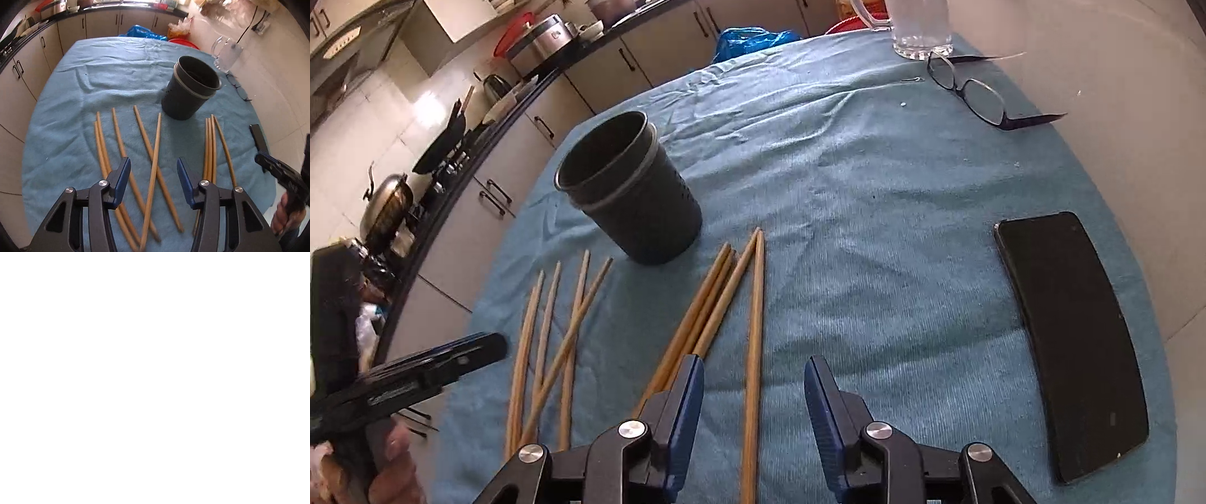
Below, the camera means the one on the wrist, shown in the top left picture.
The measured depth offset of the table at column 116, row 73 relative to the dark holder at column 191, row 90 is 94 mm.
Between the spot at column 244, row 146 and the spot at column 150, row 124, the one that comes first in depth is the spot at column 150, row 124.
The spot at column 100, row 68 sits 255 mm from the camera.
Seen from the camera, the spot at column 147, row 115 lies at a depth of 224 mm.
